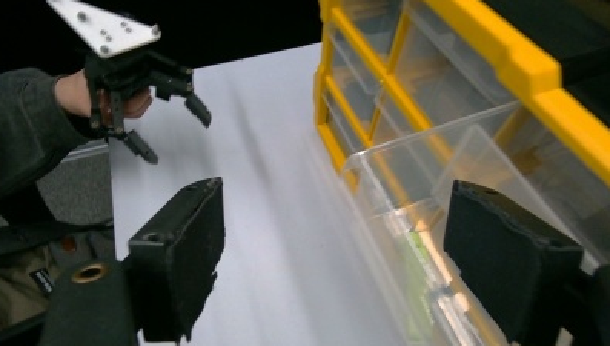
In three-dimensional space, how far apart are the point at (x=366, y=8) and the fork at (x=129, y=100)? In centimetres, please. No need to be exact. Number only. No fork in view
